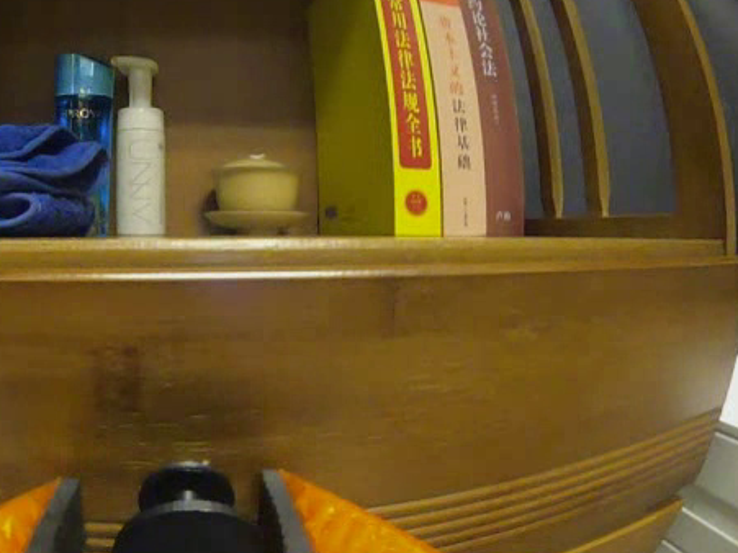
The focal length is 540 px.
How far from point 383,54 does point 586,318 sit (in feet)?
0.921

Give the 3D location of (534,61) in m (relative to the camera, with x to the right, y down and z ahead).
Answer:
(0.148, -0.189, 0.389)

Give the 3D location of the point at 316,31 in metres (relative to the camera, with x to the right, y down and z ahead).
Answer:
(-0.035, -0.289, 0.506)

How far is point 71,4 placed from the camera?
1.434ft

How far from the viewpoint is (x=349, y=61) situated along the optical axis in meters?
0.441

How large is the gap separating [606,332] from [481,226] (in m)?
0.214

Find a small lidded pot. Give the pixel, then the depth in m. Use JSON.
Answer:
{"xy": [257, 188], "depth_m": 0.446}

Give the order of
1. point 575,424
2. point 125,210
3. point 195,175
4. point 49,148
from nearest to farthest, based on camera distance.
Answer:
1. point 575,424
2. point 49,148
3. point 125,210
4. point 195,175

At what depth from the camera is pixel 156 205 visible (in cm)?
45.9

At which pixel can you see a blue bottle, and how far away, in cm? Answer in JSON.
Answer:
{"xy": [82, 103], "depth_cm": 39.1}

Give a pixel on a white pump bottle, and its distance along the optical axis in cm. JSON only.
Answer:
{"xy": [139, 152], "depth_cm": 43.9}

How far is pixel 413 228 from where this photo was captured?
39.6 centimetres

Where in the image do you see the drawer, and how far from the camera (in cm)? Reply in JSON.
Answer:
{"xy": [159, 382], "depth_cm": 14.9}

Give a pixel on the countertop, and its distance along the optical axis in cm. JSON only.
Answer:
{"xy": [175, 254], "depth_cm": 15.2}

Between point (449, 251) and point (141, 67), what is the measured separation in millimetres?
401

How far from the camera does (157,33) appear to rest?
47.5 centimetres

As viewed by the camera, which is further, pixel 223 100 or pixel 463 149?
pixel 223 100

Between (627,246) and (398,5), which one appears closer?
(627,246)

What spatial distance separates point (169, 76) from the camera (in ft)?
1.585

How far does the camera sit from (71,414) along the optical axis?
5.50 inches

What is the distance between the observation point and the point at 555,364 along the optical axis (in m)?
0.203

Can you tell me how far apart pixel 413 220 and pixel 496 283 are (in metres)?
0.212
